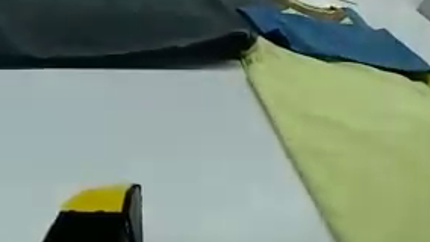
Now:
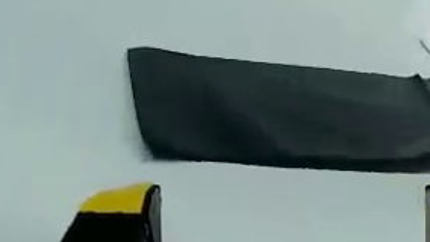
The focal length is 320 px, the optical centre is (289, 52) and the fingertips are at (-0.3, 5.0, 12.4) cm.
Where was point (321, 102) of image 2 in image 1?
[95, 18]
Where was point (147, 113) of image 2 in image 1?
out of view
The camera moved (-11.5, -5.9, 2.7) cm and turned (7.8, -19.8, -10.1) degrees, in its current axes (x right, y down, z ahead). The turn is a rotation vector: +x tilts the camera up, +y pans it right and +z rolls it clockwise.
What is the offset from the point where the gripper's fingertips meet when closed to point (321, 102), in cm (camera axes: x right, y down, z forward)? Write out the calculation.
Match in image 1: (95, 18)
Lens distortion: too large to triangulate
Depth by eye ≈ 25.3 cm
Right of the camera = (x − centre x) × depth / focal length = (321 − 289) × 25.3 / 320 = 2.5 cm
Down from the camera = (y − centre y) × depth / focal length = (102 − 52) × 25.3 / 320 = 4.0 cm
From the fingertips = (right, down, depth) − fingertips = (2.5, 4.0, 25.3) − (-0.3, 5.0, 12.4) = (2.8, -1.0, 12.9) cm
Would closing now pinch that exact spot? no
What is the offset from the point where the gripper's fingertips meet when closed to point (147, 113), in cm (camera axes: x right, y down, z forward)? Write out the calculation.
Match in image 1: out of view, so can't triangulate
Depth by eye ≈ 16.8 cm
Right of the camera ≈ -8.1 cm
Down from the camera ≈ 3.5 cm
From the fingertips = (right, down, depth) − fingertips = (-8.1, 3.5, 16.8) − (-0.3, 5.0, 12.4) = (-7.8, -1.5, 4.4) cm
Would closing now pinch that exact spot? no
